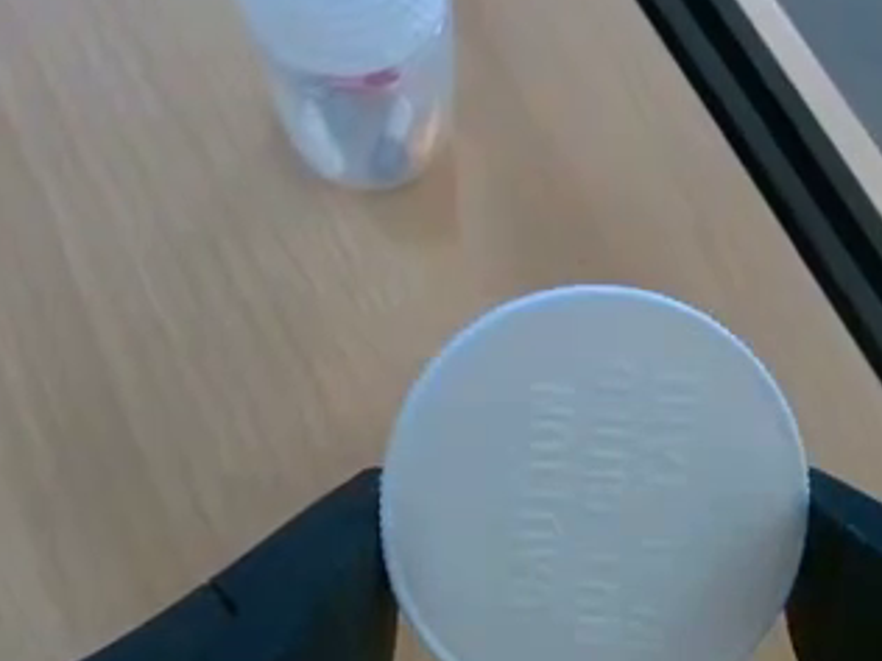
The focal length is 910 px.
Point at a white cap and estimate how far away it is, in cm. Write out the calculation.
Pixel: (595, 469)
Endpoints: (383, 504), (805, 504)
Size in the image = 805 - 383 = 422 px
Physical size ≈ 4.3 cm
Distance from the camera = focal length × physical size / size in the image = 910 × 4.3 / 422 = 9.3 cm
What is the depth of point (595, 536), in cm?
9.1
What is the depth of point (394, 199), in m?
0.175
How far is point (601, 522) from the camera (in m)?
0.091
